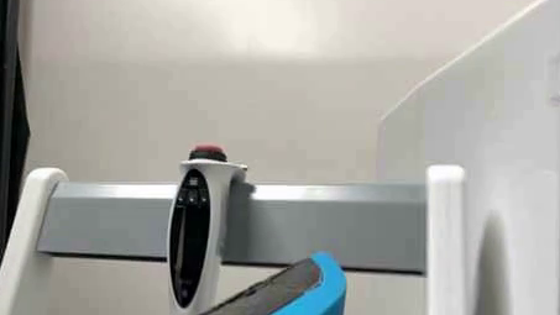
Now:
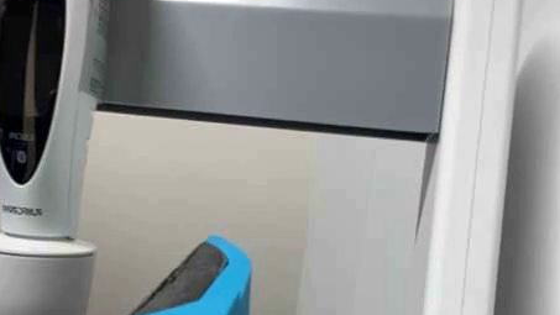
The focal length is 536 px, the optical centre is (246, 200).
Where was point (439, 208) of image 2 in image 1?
out of view
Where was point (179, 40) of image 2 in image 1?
[267, 221]
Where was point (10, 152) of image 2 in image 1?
[179, 291]
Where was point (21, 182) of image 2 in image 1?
[184, 307]
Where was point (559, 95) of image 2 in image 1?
[502, 245]
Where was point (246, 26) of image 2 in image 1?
[306, 212]
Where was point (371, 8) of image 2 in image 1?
[378, 199]
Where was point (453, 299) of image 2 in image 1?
out of view
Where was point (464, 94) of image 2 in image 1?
[437, 247]
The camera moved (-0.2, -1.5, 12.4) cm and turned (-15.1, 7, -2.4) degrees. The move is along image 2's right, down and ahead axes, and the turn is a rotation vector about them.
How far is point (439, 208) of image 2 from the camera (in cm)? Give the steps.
In image 1: out of view, so can't triangulate
Estimated depth ≈ 16.6 cm
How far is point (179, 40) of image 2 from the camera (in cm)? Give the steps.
In image 1: (267, 221)
Lens distortion: small
Without the rotation = (267, 221) rotated by (15.1, -7, 2.4) degrees = (203, 77)
Shift in y = 77 − 40 = 37 px
Pixels from centre = 77 − 200 = -123 px
Depth = (focal length × move down − pixels from centre × move ahead) ÷ shift = (536 × (-1.5) − (-123) × 12.4) ÷ 37 = (-804 − (-1525.2)) ÷ 37 = 721.2 ÷ 37 = 19.5 cm
